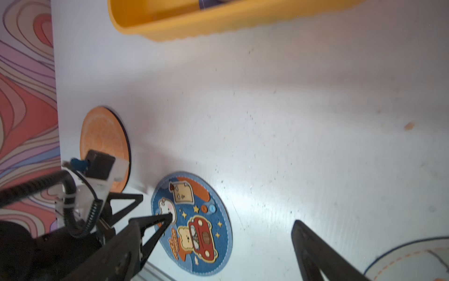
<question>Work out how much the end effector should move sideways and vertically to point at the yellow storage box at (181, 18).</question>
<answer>4.4 centimeters left and 12.4 centimeters up should do it.</answer>
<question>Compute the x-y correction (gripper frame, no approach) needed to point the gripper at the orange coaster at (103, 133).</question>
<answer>To center the orange coaster at (103, 133) on the tool axis, the gripper moves 28.9 centimeters left and 7.1 centimeters down.</answer>
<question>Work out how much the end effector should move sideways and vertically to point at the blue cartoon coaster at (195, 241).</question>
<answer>4.4 centimeters left and 19.5 centimeters down should do it.</answer>
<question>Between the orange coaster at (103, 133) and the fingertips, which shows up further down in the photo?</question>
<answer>The fingertips are further down in the photo.</answer>
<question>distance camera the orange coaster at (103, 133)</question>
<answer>Close to 38.9 centimeters.</answer>
